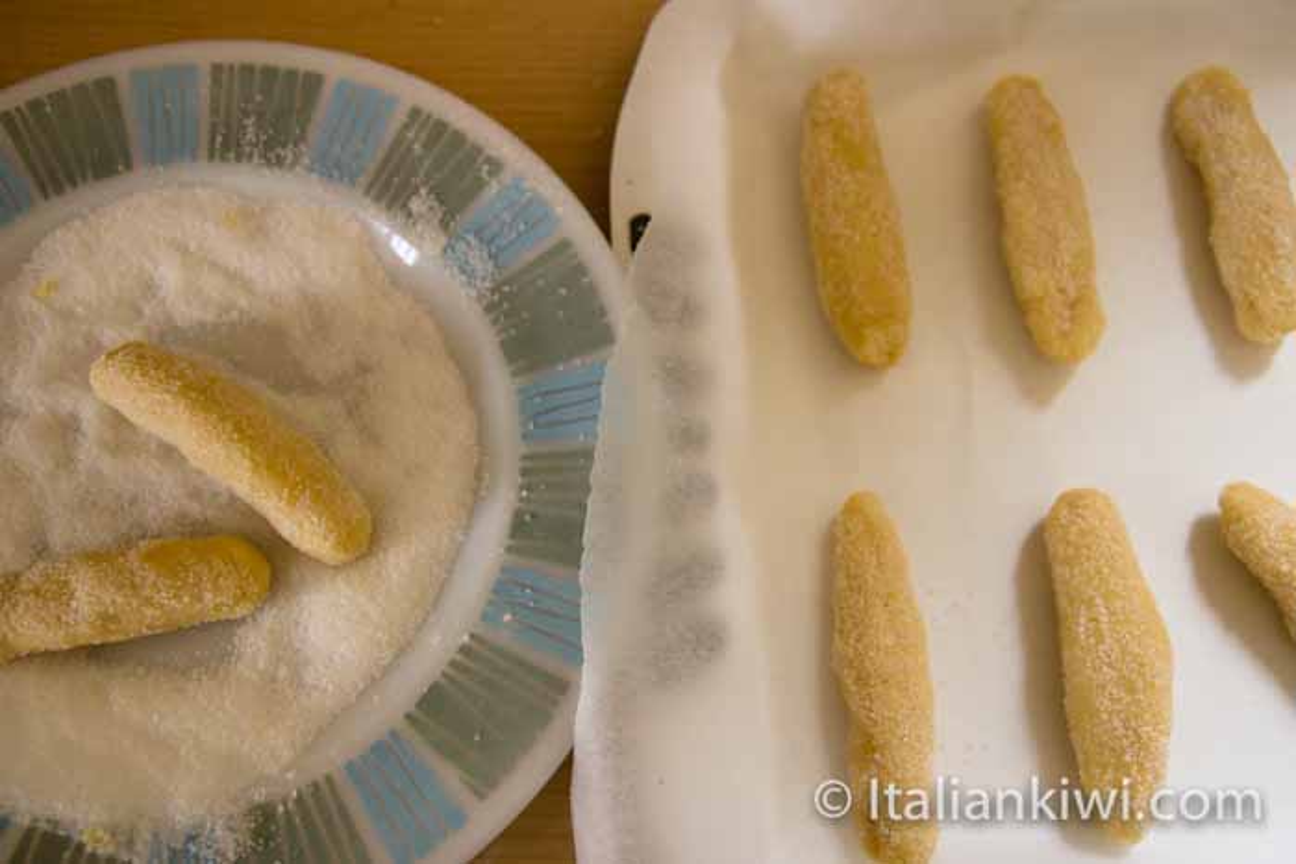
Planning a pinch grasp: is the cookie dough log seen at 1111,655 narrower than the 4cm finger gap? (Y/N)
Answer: Y
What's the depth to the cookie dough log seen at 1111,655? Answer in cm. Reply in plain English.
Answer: The distance between the lens and the cookie dough log seen at 1111,655 is 37.4cm.
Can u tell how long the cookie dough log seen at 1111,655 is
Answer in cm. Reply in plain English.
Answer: At its longest, the cookie dough log seen at 1111,655 measures roughly 8.8cm.
